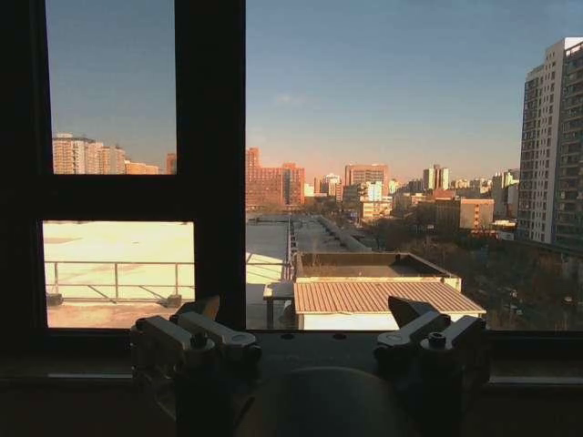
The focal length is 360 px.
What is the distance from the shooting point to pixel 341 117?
0.898 metres

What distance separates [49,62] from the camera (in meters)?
0.876

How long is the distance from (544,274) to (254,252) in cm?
77.5

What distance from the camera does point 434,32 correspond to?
869mm

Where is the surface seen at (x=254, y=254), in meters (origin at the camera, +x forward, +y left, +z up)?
(0.939, 0.086, -0.088)

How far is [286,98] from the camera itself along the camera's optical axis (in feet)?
2.927

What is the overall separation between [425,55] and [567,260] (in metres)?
0.657

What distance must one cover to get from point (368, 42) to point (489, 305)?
2.483 feet

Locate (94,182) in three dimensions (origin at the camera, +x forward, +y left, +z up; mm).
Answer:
(903, 492, 98)

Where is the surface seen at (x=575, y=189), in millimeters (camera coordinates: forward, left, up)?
(914, -747, 81)

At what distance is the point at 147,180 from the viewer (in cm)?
90.3

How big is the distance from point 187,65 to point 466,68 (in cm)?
69.4

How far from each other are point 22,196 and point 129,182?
276 mm

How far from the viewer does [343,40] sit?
2.866ft

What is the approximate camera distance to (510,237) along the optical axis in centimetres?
93.3

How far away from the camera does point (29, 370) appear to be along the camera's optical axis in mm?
731

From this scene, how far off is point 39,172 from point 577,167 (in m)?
1.373

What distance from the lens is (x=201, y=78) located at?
877 mm
